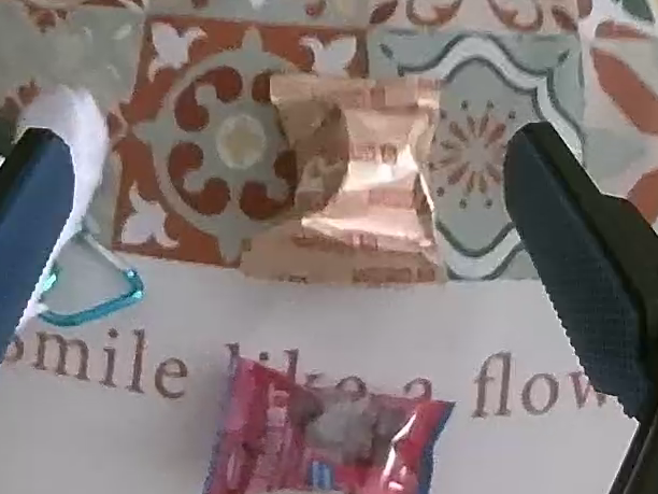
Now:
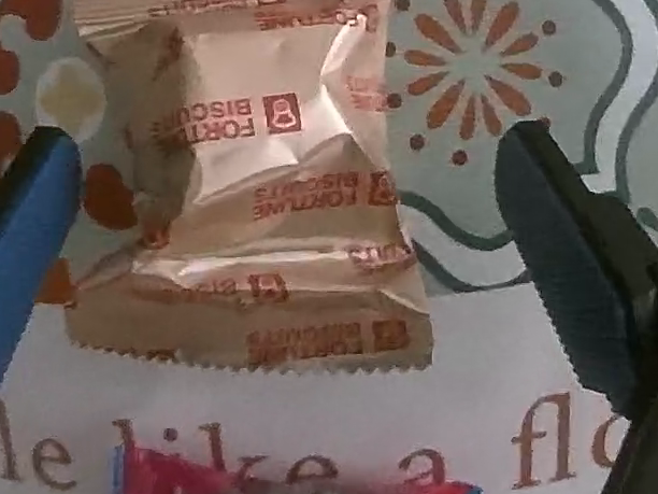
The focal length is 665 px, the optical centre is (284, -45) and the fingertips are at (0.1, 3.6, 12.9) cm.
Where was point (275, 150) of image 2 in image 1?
[383, 172]
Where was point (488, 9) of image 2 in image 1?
[489, 125]
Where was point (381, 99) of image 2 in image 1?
[426, 163]
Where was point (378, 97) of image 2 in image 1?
[425, 162]
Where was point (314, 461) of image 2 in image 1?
[352, 380]
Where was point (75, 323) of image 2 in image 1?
[245, 262]
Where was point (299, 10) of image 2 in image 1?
[395, 106]
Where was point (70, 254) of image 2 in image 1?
[223, 232]
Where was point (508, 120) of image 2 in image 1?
[493, 184]
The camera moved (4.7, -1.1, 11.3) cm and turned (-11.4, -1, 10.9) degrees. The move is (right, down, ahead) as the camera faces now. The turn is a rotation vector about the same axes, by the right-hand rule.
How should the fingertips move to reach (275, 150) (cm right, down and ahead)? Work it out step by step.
Match in image 1: (383, 172)
Lens distortion: too large to triangulate
Depth by eye: about 10.6 cm
Right of the camera = (x - centre x) * depth / focal length = (275 - 284) * 10.6 / 665 = -0.1 cm
Down from the camera = (y - centre y) * depth / focal length = (150 - (-45)) * 10.6 / 665 = 3.1 cm
Offset = (right, down, depth) - fingertips = (-0.1, 3.1, 10.6) - (0.1, 3.6, 12.9) = (-0.2, -0.5, -2.3) cm
If I closed now, would that point be between the fingertips? maybe
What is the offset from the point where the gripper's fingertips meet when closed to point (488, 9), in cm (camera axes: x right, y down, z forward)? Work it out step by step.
Match in image 1: (489, 125)
Lens distortion: too large to triangulate
Depth by eye: about 14.1 cm
Right of the camera: about 4.5 cm
Down from the camera: about 1.2 cm
Offset = (right, down, depth) - fingertips = (4.5, 1.2, 14.1) - (0.1, 3.6, 12.9) = (4.4, -2.4, 1.2) cm
If I closed now, would that point be between the fingertips? no
